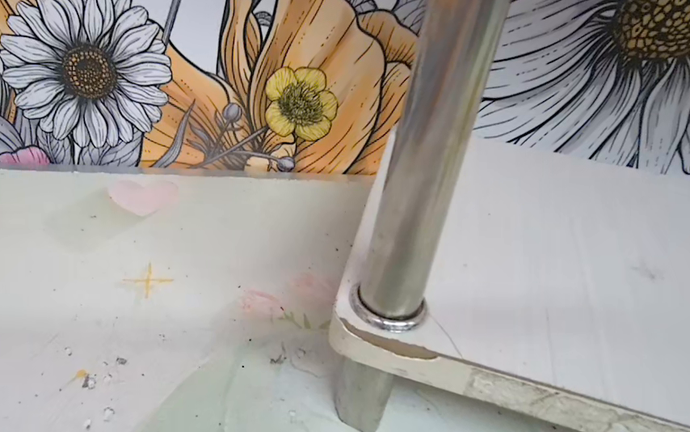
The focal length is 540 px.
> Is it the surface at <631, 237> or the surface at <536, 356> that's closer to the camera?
surface at <536, 356>
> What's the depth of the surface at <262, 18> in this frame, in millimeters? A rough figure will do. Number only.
417
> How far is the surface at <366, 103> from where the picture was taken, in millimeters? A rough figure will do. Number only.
467
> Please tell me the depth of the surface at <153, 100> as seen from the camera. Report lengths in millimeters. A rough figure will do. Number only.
429
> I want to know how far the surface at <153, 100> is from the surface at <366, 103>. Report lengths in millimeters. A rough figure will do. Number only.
172
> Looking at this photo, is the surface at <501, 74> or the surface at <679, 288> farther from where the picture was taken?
surface at <501, 74>
